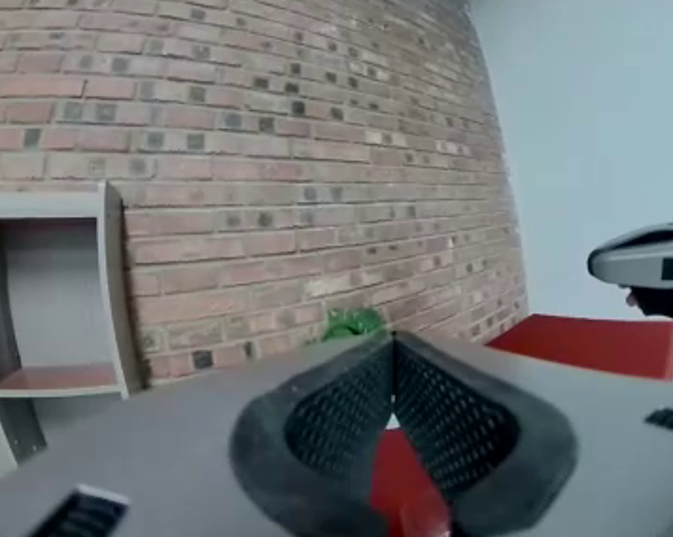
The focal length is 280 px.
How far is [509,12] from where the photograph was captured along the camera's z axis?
0.901 m

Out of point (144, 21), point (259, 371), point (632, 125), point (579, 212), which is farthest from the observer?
point (579, 212)

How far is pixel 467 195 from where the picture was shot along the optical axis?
3.322 feet

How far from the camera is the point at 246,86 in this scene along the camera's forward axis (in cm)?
61.5

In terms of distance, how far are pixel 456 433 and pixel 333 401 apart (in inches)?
1.45

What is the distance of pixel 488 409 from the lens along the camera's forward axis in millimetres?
64

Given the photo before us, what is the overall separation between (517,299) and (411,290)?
67.0cm

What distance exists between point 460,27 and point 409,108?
776 millimetres

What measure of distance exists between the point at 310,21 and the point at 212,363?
0.976 m

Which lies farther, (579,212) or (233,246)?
(579,212)

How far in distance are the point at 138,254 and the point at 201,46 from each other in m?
0.514

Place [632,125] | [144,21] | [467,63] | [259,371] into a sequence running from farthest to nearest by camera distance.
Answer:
[467,63], [632,125], [144,21], [259,371]

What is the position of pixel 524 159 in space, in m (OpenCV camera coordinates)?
(0.891, -0.481, 1.094)

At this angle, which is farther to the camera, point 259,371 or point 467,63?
point 467,63

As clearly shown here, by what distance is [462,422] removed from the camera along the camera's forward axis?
0.075 metres

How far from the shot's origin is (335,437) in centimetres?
8.6

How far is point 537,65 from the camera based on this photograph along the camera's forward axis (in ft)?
2.922

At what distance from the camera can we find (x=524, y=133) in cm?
105.7

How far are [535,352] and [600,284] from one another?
17.84 inches

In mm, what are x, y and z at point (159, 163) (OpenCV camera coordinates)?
(-390, -204, 552)

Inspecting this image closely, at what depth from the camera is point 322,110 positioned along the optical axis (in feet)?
2.342

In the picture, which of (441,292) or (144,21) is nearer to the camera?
(144,21)

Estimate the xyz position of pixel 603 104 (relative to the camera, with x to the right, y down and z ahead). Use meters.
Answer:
(1.075, -0.599, 0.708)
